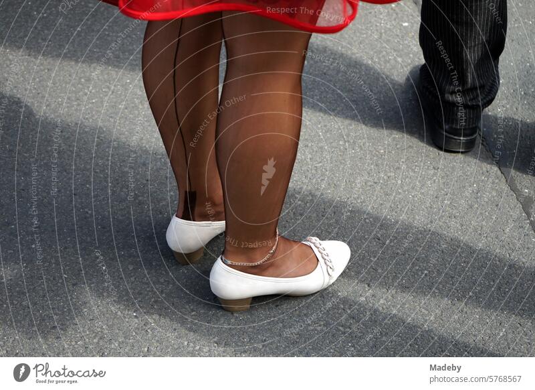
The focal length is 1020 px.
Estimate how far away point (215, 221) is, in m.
1.741
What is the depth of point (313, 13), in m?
1.358
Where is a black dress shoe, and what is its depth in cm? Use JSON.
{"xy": [449, 133], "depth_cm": 201.4}
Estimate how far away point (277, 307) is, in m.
1.695
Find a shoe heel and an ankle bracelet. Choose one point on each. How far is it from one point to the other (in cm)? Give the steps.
Shoe heel: pixel (235, 304), depth ≈ 166.6 cm
Ankle bracelet: pixel (257, 263), depth ≈ 162.6 cm
Gap in the image plane ≈ 7.9 cm
Depth gap = 166.6 - 162.6 = 4.0 cm
Distance = √(gap in the image plane² + depth gap²) = √(7.9² + 4.0²) = 8.9 cm
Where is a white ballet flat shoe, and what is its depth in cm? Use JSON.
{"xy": [265, 285], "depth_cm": 165.4}
